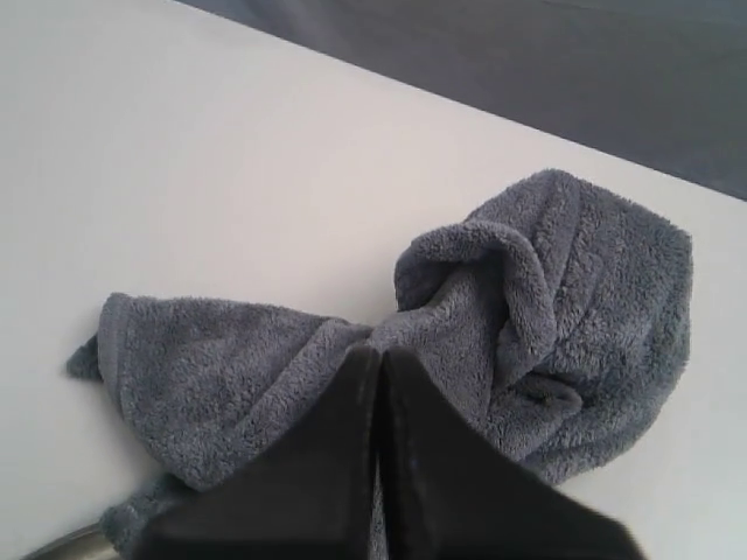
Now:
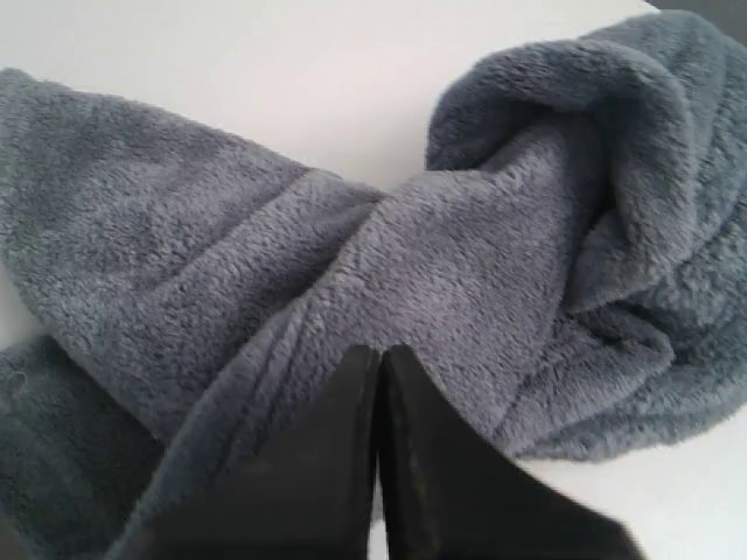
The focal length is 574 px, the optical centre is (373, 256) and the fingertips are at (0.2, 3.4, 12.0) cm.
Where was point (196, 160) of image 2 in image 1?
[246, 330]
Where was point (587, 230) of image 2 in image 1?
[498, 332]
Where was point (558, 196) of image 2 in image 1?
[475, 314]
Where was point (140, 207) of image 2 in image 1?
[216, 372]
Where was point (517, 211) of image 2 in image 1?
[450, 330]
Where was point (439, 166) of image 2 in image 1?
[405, 304]
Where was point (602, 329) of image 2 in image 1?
[532, 393]
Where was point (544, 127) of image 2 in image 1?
[461, 272]
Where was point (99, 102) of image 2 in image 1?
[177, 304]
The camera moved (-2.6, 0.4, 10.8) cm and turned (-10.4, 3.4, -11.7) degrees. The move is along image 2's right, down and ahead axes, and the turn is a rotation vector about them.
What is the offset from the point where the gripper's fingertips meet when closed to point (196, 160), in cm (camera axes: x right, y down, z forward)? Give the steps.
Same point in image 1: (246, 330)
Lens distortion: small
Without the rotation = (246, 330) rotated by (10.4, -3.4, 11.7) degrees = (208, 195)
Shift in y = 195 − 160 = 35 px
Pixels from centre = 195 − 256 = -61 px
Depth = (focal length × move down − pixels from centre × move ahead) / shift = (574 × 0.4 − (-61) × 10.8) / 35 = (229.6 − (-658.8)) / 35 = 888.4 / 35 = 25.4 cm
Right of the camera = (x − centre x) × depth / focal length = (196 − 373) × 25.4 / 574 = -7.8 cm
Down from the camera = (y − centre y) × depth / focal length = (160 − 256) × 25.4 / 574 = -4.2 cm
Offset = (right, down, depth) − fingertips = (-7.8, -4.2, 25.4) − (0.2, 3.4, 12.0) = (-8.0, -7.6, 13.4) cm
Between the fingers? no
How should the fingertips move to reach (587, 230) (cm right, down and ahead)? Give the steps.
Same point in image 1: (498, 332)
Lens distortion: small
Without the rotation = (498, 332) rotated by (10.4, -3.4, 11.7) degrees = (455, 248)
Shift in x = 455 − 587 = -132 px
Pixels from centre = 455 − 373 = 82 px
Depth = (focal length × move right − pixels from centre × move ahead) / shift = (574 × (-2.6) − 82 × 10.8) / (-132) = (-1492.4 − 885.6) / (-132) = -2378 / (-132) = 18.0 cm
Right of the camera = (x − centre x) × depth / focal length = (587 − 373) × 18.0 / 574 = 6.7 cm
Down from the camera = (y − centre y) × depth / focal length = (230 − 256) × 18.0 / 574 = -0.8 cm
Offset = (right, down, depth) − fingertips = (6.7, -0.8, 18.0) − (0.2, 3.4, 12.0) = (6.5, -4.2, 6.0) cm
Between the fingers? no
